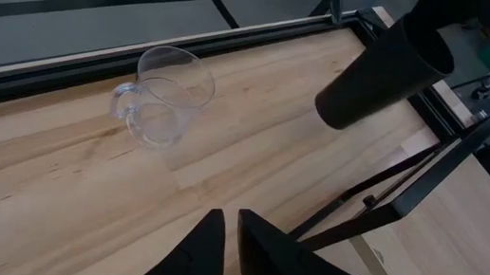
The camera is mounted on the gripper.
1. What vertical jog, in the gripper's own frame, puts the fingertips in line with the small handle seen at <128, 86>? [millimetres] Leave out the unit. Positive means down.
-36
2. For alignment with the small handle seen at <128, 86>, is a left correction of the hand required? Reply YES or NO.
YES
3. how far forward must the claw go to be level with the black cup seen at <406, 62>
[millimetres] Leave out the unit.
228
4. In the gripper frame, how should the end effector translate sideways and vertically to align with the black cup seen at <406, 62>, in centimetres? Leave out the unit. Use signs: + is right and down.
(19, -6)
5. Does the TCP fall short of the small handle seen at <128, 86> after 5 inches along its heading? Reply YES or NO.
YES
